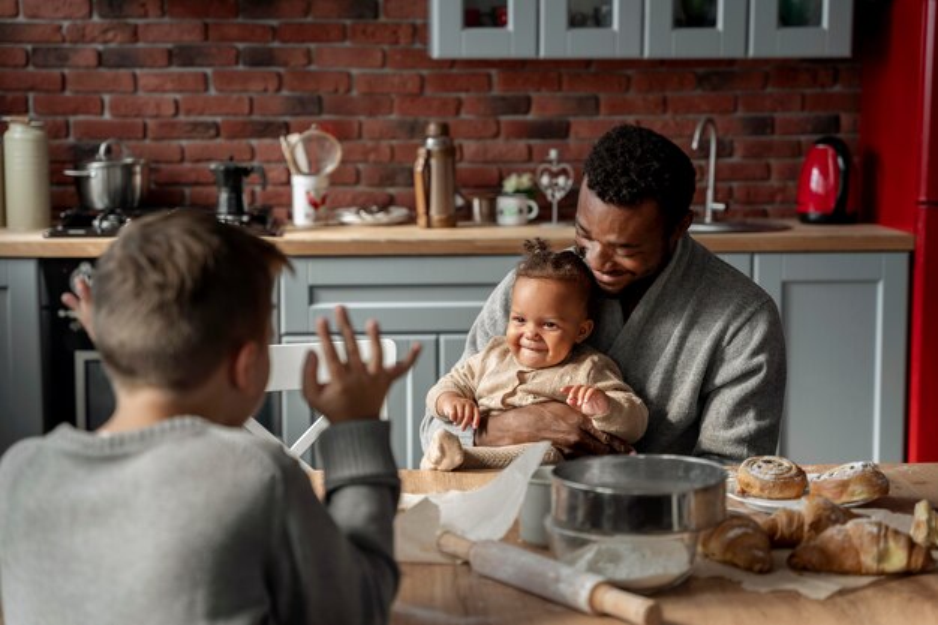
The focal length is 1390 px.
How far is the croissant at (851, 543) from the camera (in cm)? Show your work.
Edges: (788, 556), (932, 561)
Actual span: about 16.7 cm
Span in the image = sqrt((932 - 788)^2 + (561 - 556)^2) = 144 px
Depth = focal length * actual span / span in the image = 1390 * 16.7 / 144 = 161.2 cm
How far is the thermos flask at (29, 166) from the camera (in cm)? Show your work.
Edges: (24, 115), (29, 232)
Actual span: about 34.6 cm
Span in the image = sqrt((29 - 24)^2 + (232 - 115)^2) = 117 px
Depth = focal length * actual span / span in the image = 1390 * 34.6 / 117 = 411.1 cm
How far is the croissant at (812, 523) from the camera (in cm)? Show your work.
Edges: (771, 545), (848, 508)
Actual span: about 10.6 cm
Span in the image = sqrt((848 - 771)^2 + (545 - 508)^2) = 85 px
Depth = focal length * actual span / span in the image = 1390 * 10.6 / 85 = 173.3 cm
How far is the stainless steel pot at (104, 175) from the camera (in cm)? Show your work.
Edges: (63, 172), (145, 172)
Actual span: about 24.3 cm
Span in the image = 145 - 63 = 82 px
Depth = focal length * actual span / span in the image = 1390 * 24.3 / 82 = 411.9 cm
